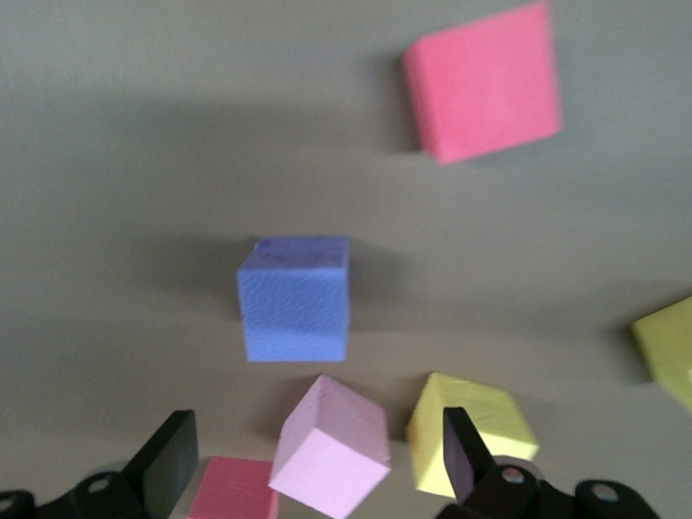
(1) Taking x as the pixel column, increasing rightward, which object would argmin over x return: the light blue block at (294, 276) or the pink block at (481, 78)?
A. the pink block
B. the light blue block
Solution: B.
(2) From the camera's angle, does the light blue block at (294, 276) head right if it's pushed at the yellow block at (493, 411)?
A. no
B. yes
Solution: B.
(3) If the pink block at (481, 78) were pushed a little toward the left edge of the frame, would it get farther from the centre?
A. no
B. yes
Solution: A.
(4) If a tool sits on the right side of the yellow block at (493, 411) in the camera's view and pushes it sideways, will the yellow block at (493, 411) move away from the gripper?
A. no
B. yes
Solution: A.
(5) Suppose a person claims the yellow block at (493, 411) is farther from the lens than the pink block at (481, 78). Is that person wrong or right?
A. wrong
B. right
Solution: B.
